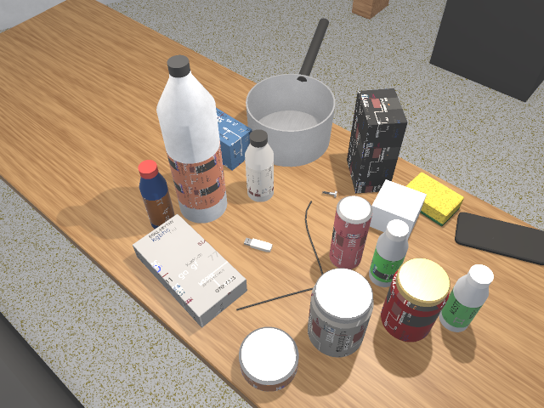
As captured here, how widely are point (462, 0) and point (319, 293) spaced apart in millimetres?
2027

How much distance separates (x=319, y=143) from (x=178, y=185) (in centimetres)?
28.9

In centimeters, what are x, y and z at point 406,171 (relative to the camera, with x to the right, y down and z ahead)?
(25.7, -6.3, 96.5)

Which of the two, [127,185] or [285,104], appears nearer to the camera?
[127,185]

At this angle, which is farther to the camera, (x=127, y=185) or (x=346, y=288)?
(x=127, y=185)

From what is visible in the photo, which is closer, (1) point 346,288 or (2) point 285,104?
(1) point 346,288

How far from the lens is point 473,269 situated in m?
0.675

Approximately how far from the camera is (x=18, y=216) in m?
1.949

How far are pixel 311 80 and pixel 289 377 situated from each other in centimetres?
58.0

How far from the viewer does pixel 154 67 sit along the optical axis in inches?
46.56

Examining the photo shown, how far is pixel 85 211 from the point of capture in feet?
2.978

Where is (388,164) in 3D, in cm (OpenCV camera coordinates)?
(20.1, -6.9, 87.5)

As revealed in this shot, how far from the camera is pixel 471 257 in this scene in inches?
33.13

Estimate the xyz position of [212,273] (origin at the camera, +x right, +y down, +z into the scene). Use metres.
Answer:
(-0.093, 0.109, 0.780)

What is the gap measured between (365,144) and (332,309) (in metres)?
0.308

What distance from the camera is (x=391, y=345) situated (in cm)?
74.6

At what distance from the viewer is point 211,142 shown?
0.757m

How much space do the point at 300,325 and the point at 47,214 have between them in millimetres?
509

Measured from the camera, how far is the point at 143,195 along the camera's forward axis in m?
0.811

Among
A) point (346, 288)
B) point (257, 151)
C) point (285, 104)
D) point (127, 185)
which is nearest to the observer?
point (346, 288)

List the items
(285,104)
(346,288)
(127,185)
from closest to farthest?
(346,288) → (127,185) → (285,104)

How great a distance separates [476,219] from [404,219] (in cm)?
14.8

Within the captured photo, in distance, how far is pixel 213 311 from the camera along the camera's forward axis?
75.8cm
